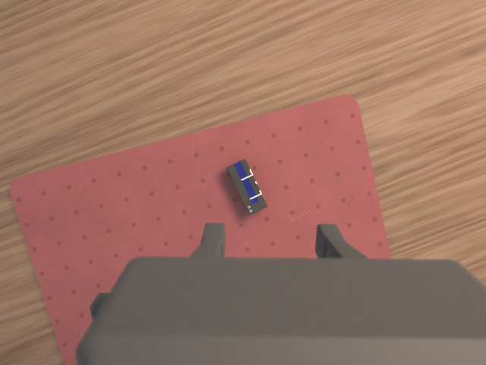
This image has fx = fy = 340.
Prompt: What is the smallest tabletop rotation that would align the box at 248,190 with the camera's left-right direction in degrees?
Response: 65

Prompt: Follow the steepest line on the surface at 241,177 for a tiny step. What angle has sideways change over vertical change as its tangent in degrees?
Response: 90

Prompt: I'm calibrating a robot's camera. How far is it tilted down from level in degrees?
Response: 84

